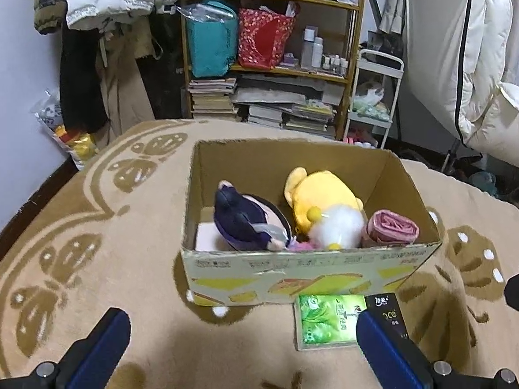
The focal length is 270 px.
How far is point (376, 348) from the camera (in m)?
0.086
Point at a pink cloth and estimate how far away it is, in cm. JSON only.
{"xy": [385, 225], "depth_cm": 20.2}
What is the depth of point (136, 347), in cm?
24.6
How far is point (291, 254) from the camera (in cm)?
19.9
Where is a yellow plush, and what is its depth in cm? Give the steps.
Position in the image: (322, 190)
Edges: (289, 205), (343, 182)
Size in the image = sqrt((343 - 289)^2 + (205 - 182)^2) = 59 px
Actual size: about 6.9 cm
Distance = focal length * actual size / size in the image = 270 * 6.9 / 59 = 31.6 cm
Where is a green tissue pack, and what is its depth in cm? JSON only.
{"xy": [327, 319], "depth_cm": 24.6}
